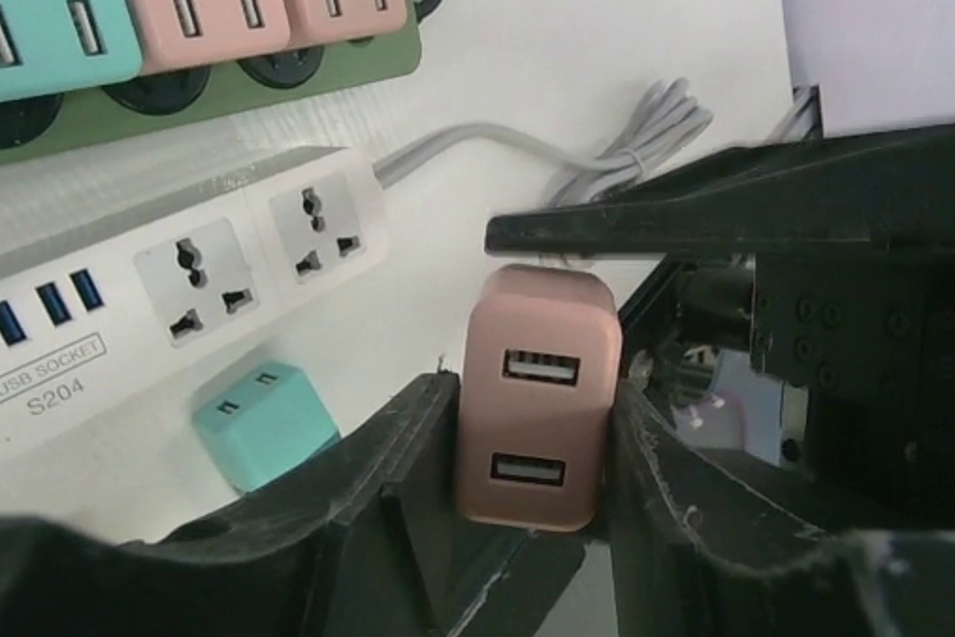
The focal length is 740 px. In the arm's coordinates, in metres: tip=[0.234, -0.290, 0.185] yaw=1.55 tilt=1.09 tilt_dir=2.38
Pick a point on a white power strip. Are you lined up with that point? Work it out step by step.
White power strip: pixel (66, 325)
Where the gripper would land if lowered straight down: (186, 303)
Offset right in the picture ~ -0.035 m
Offset up in the picture ~ -0.002 m
Picture right, in the arm's axes = (cos(yaw), sin(yaw)) = (cos(1.55), sin(1.55)) = (0.021, 1.000)
Picture up, in the arm's axes = (-sin(yaw), cos(yaw)) = (-1.000, 0.021)
Move = offset right * picture right + offset up * picture up = -0.035 * (0.021, 1.000) + (-0.002) * (-1.000, 0.021) = (0.001, -0.035) m
New position = tip + move = (0.234, -0.290) + (0.001, -0.035) = (0.235, -0.325) m
Length of the move = sqrt(0.001**2 + (-0.035)**2) = 0.035 m
Lined up (within 0.02 m)? 0.035 >= 0.02, so no
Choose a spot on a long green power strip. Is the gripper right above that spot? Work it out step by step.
Long green power strip: pixel (91, 117)
Where the gripper would land if lowered straight down: (186, 303)
Offset right in the picture ~ -0.022 m
Offset up in the picture ~ 0.059 m
Picture right, in the arm's axes = (cos(yaw), sin(yaw)) = (cos(1.55), sin(1.55)) = (0.021, 1.000)
Picture up, in the arm's axes = (-sin(yaw), cos(yaw)) = (-1.000, 0.021)
Move = offset right * picture right + offset up * picture up = -0.022 * (0.021, 1.000) + 0.059 * (-1.000, 0.021) = (-0.059, -0.021) m
New position = tip + move = (0.234, -0.290) + (-0.059, -0.021) = (0.175, -0.311) m
Length of the move = sqrt((-0.059)**2 + (-0.021)**2) = 0.063 m
Lined up (within 0.02 m)? 0.063 >= 0.02, so no
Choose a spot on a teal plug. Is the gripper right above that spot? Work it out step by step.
Teal plug: pixel (268, 424)
Where the gripper would land if lowered straight down: (186, 303)
Offset right in the picture ~ 0.030 m
Offset up in the picture ~ -0.050 m
Picture right, in the arm's axes = (cos(yaw), sin(yaw)) = (cos(1.55), sin(1.55)) = (0.021, 1.000)
Picture up, in the arm's axes = (-sin(yaw), cos(yaw)) = (-1.000, 0.021)
Move = offset right * picture right + offset up * picture up = 0.030 * (0.021, 1.000) + (-0.050) * (-1.000, 0.021) = (0.051, 0.029) m
New position = tip + move = (0.234, -0.290) + (0.051, 0.029) = (0.285, -0.261) m
Length of the move = sqrt(0.051**2 + 0.029**2) = 0.059 m
Lined up (within 0.02 m)? 0.059 >= 0.02, so no
